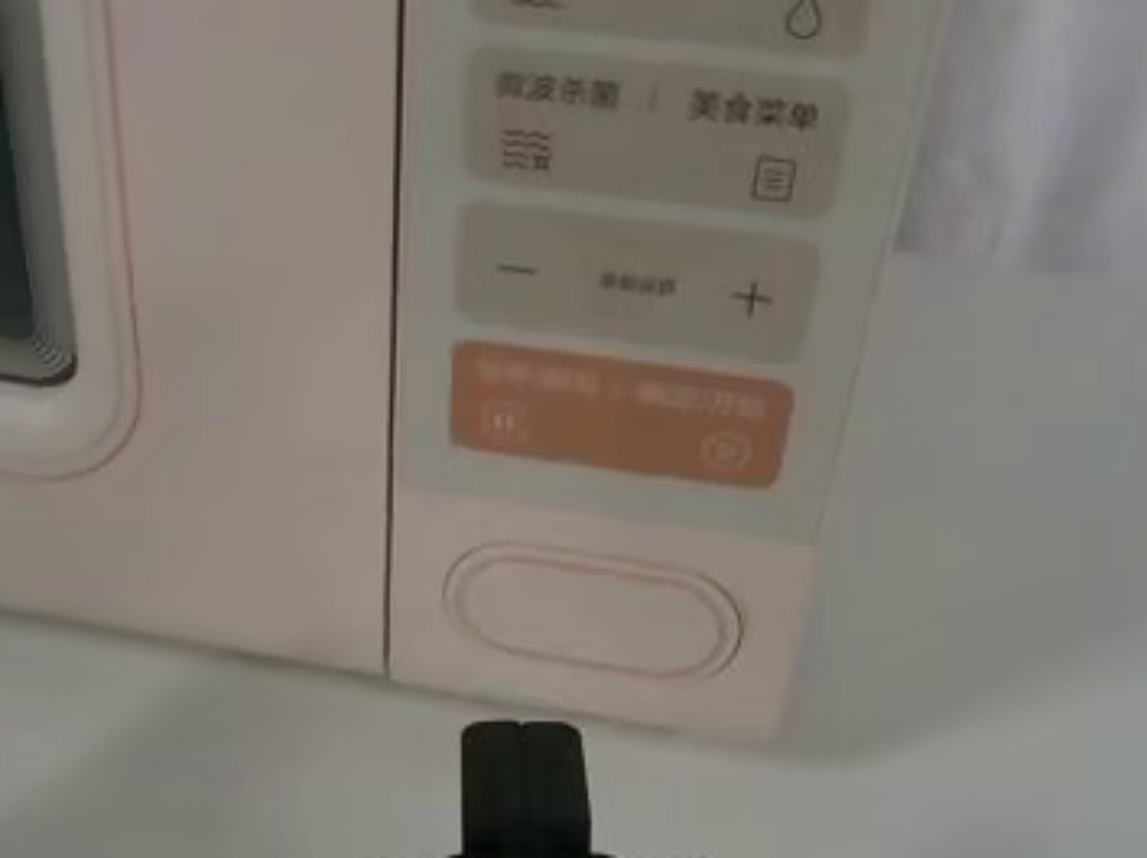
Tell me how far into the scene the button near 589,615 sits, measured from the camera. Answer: About 0.248m from the camera.
